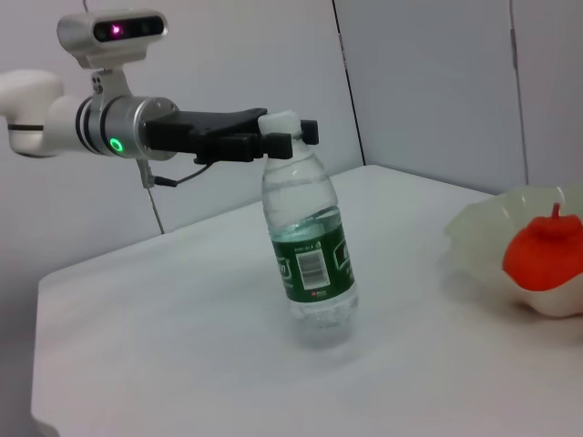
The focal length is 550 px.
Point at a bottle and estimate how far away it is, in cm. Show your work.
Pixel: (311, 254)
Opposite edges: (270, 236), (341, 221)
Size in pixels = sqrt((341 - 270)^2 + (236 - 221)^2) = 73 px
Physical size: about 6.0 cm
Distance = focal length * physical size / size in pixels = 550 * 6.0 / 73 = 45.2 cm
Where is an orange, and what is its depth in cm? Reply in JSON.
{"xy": [547, 250], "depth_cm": 46.7}
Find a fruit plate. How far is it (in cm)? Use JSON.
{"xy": [475, 233], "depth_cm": 56.1}
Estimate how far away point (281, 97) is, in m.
0.974
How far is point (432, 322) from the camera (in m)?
0.506
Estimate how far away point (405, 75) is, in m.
0.863
